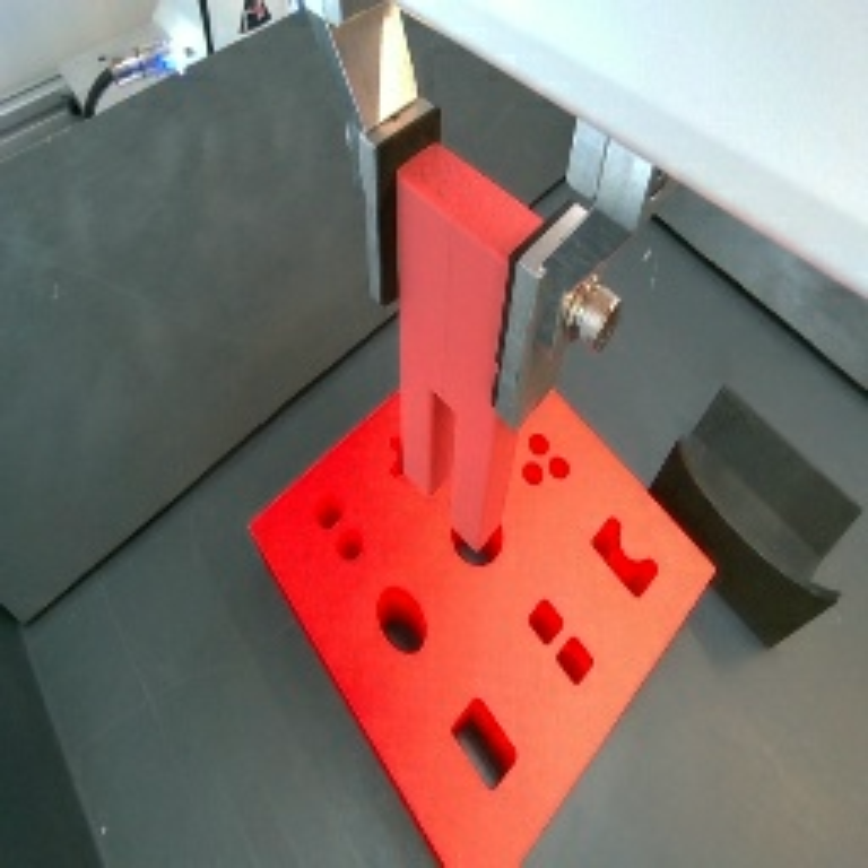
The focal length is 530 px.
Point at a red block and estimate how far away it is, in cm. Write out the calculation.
Position in the image: (493, 628)
Edge pixels: (357, 717), (629, 471)
Size in pixels = √((629 - 357)² + (717 - 471)²) = 367 px
Physical size ≈ 22.9 cm
Depth = focal length × physical size / size in pixels = 530 × 22.9 / 367 = 33.1 cm
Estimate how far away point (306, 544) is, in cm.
36.0
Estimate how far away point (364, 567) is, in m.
0.354
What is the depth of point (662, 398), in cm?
47.9
